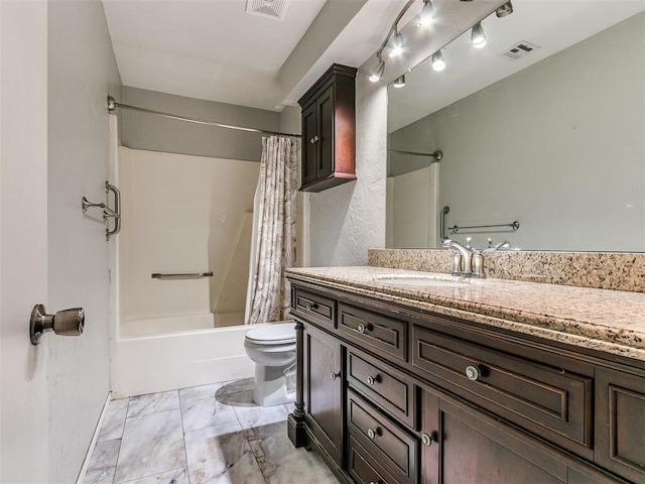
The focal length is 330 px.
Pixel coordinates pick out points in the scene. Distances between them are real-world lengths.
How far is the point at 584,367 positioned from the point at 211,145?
343 centimetres

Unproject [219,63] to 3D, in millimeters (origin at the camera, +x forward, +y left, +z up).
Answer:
(2662, 824, 1427)

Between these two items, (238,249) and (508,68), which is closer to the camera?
(508,68)

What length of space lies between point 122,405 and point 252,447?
3.35 ft

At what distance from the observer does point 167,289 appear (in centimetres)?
322

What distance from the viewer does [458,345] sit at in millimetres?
771

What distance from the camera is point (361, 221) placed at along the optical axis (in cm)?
216

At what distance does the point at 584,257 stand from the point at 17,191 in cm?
139

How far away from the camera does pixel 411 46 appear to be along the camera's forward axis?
1.79 meters

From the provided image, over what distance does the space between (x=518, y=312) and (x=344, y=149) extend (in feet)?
5.37

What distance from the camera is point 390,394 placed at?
3.41 feet

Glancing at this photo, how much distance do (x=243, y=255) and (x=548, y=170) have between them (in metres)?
2.85

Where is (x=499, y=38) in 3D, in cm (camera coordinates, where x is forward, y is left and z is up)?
(138, -73, 84)

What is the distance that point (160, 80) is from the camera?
2.94 metres

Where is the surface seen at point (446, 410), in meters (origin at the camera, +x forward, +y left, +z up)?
(0.84, -0.31, -0.42)

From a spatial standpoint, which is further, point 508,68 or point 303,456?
point 303,456

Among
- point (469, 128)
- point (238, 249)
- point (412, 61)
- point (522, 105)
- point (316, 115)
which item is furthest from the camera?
point (238, 249)

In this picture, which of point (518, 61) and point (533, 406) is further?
point (518, 61)

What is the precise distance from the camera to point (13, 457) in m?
0.46

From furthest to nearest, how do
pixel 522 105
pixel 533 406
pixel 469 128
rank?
pixel 469 128 → pixel 522 105 → pixel 533 406

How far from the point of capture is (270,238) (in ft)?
9.14

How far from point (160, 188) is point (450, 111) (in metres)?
2.65

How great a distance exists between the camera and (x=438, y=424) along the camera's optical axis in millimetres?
861
